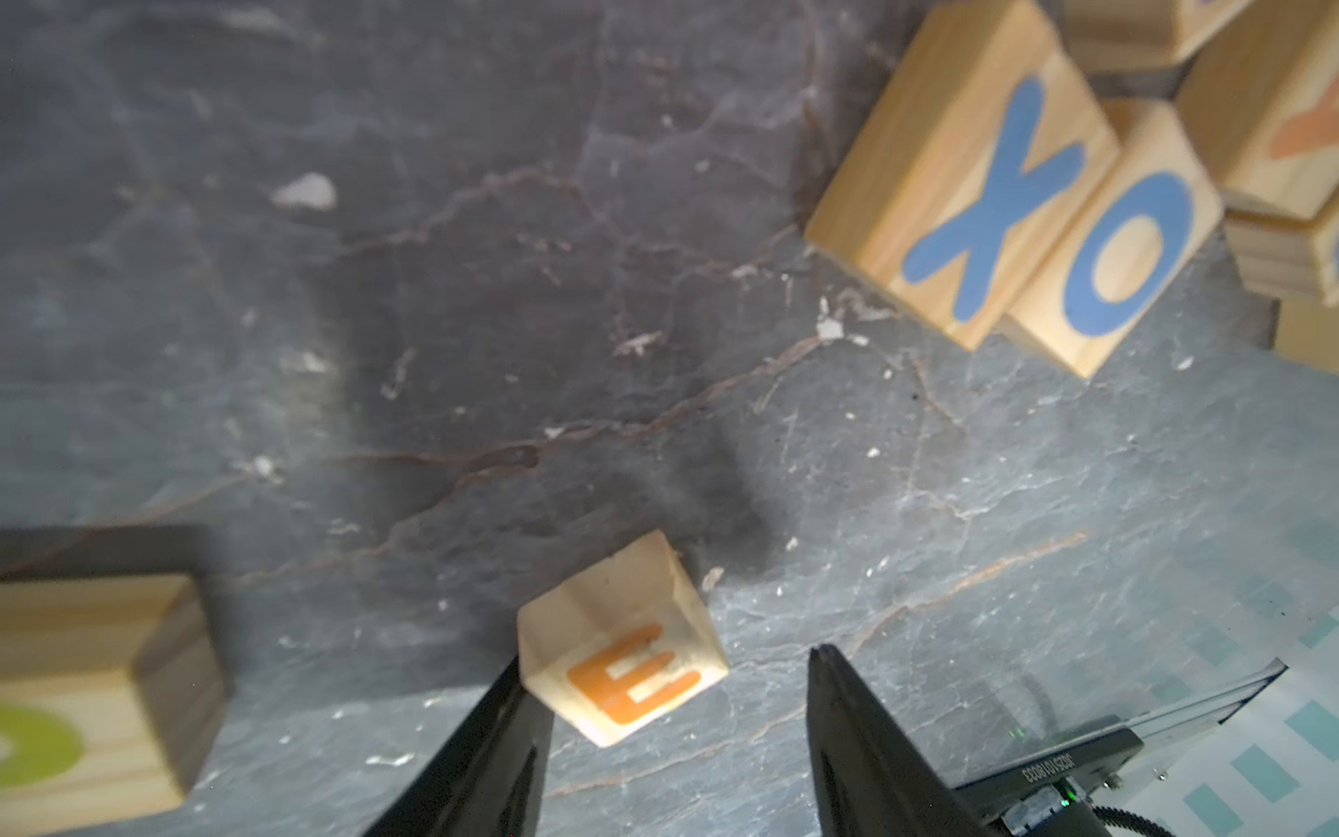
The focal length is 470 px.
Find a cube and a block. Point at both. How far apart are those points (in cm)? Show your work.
Cube: at (1151, 213), depth ≈ 6.9 cm
Block: at (983, 152), depth ≈ 5.5 cm
Difference in the image plane ≈ 3.4 cm
Depth difference = 6.9 - 5.5 = 1.4 cm
Distance = sqrt(difference in the image plane^2 + depth difference^2) = sqrt(3.4^2 + 1.4^2) = 3.7 cm
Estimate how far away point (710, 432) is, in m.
0.082
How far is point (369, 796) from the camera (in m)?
0.100
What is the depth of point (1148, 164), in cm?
6.4
